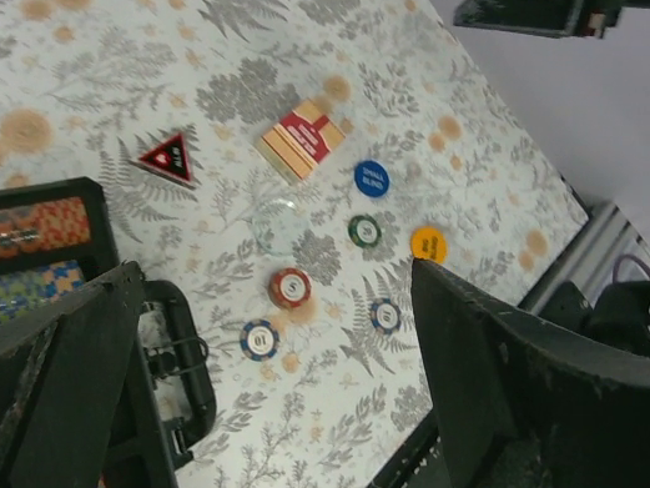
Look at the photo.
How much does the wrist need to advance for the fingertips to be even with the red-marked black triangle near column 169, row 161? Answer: around 276 mm
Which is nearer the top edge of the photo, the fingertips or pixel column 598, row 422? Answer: the fingertips
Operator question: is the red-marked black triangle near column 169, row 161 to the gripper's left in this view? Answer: yes
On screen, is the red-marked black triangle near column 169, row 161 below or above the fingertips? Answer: above
